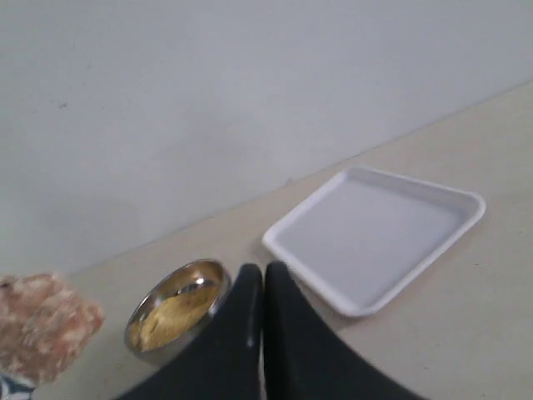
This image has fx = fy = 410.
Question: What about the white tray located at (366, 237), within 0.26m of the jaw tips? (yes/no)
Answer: No

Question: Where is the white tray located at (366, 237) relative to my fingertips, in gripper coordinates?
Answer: Right 0.128m, then down 0.164m, then forward 0.341m

